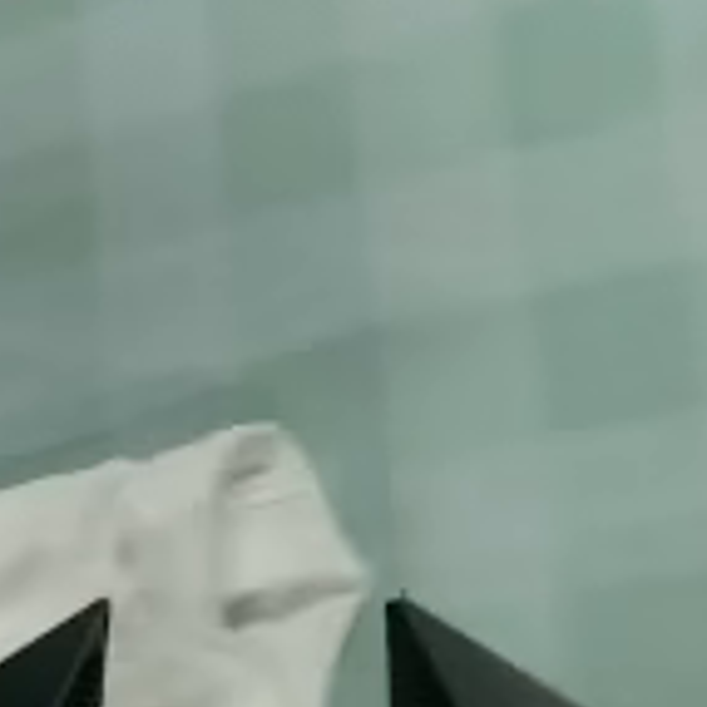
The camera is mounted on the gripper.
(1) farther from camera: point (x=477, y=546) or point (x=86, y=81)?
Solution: The more distant is point (x=86, y=81).
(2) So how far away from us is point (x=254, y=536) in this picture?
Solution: Roughly 11.9 inches.
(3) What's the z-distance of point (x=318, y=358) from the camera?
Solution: Roughly 12.4 inches from the viewpoint.
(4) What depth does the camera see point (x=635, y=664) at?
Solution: The camera is 11.0 inches from point (x=635, y=664).
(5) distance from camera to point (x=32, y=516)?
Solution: Looks like 12.5 inches.
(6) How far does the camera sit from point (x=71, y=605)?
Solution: Maybe 12.1 inches.
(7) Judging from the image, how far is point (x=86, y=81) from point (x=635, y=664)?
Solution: Around 9.2 inches.
